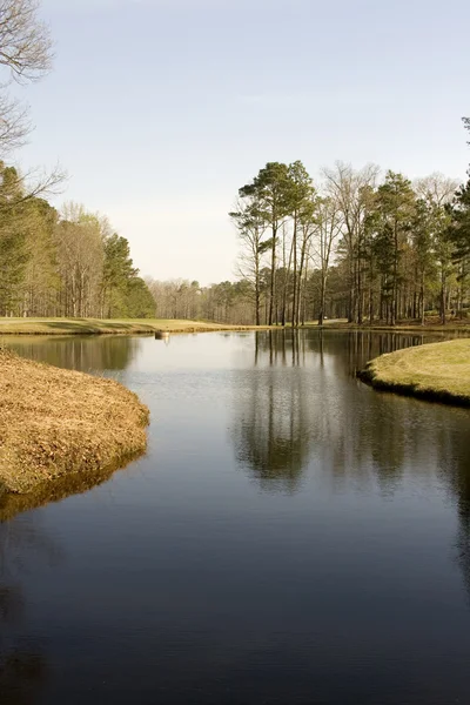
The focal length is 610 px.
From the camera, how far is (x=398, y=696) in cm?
602

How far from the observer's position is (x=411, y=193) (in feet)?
252

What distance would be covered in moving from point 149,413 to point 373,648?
14062mm

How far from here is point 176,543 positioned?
32.1 ft

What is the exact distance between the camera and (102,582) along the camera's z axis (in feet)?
27.5

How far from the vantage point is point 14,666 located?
6445mm

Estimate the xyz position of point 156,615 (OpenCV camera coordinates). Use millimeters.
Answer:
(-965, 3244, 7512)

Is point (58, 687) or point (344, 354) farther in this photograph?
point (344, 354)

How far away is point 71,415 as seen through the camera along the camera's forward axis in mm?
16328

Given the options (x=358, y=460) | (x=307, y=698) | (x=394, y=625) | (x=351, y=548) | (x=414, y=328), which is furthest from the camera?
(x=414, y=328)

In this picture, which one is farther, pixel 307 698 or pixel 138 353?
pixel 138 353

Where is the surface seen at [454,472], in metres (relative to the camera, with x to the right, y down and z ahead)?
(4.98, 2.74, 13.82)

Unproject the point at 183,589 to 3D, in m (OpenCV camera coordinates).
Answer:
(-0.69, 3.18, 8.16)

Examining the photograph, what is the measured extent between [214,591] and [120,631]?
4.70 ft

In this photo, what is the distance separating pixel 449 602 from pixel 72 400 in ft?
42.9

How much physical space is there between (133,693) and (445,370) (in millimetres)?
25419

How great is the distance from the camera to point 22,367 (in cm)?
2297

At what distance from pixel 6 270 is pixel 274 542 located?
169ft

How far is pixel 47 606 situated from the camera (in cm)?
769

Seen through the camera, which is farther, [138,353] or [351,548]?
[138,353]

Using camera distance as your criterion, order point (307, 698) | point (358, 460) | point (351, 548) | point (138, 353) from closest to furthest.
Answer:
point (307, 698) → point (351, 548) → point (358, 460) → point (138, 353)

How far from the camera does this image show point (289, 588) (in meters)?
8.19

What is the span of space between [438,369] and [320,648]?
24336 millimetres
